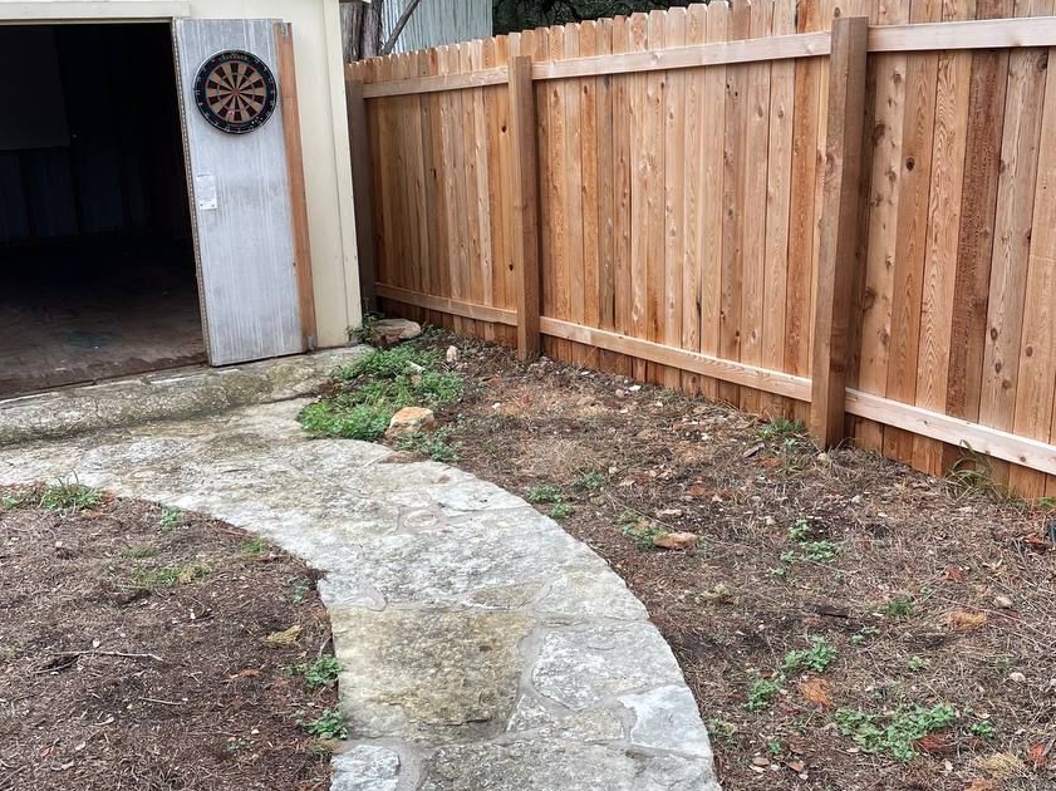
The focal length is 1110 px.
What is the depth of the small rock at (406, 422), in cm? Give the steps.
Edge pixels: (385, 430), (434, 419)
Actual size: about 25.9 cm
Size in pixels = sqrt((434 - 385)^2 + (430 - 419)^2) = 50 px
Depth = focal length * actual size / size in pixels = 1110 * 25.9 / 50 = 575.0 cm
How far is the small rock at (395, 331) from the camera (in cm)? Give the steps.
Edge pixels: (369, 333), (421, 333)
Actual size: about 35.5 cm
Size in pixels = 421 - 369 = 52 px
Depth = focal length * actual size / size in pixels = 1110 * 35.5 / 52 = 757.8 cm
